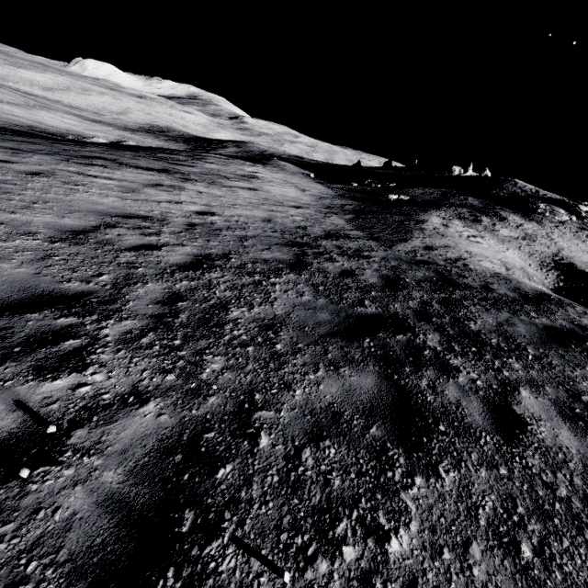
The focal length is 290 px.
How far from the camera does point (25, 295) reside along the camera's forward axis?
328 cm

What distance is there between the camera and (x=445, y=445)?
8.46 ft

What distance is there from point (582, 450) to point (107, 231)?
24.5ft

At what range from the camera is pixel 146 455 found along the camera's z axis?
201 cm

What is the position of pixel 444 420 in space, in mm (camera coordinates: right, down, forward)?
(1464, 1231, 2865)

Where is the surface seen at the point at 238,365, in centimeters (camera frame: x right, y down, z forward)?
(-58, 74, 305)

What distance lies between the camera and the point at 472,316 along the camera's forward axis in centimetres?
563

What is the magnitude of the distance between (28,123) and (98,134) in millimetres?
14760

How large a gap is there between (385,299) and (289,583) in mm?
4669

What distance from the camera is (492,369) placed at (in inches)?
155

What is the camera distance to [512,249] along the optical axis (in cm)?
1645

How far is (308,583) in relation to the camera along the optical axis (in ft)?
5.06

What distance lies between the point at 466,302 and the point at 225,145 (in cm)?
7960

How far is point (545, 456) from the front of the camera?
2.68 m

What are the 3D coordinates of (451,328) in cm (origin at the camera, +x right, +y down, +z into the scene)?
(264, 58, 493)

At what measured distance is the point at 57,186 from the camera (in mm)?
7113

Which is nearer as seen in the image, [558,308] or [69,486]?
[69,486]

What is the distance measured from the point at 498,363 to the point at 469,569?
3077 millimetres

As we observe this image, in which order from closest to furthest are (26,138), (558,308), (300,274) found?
(300,274) → (558,308) → (26,138)

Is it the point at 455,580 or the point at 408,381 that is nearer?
the point at 455,580

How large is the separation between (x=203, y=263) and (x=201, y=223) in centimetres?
293

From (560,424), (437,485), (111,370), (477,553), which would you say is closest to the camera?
(477,553)

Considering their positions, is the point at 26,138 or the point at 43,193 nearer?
the point at 43,193
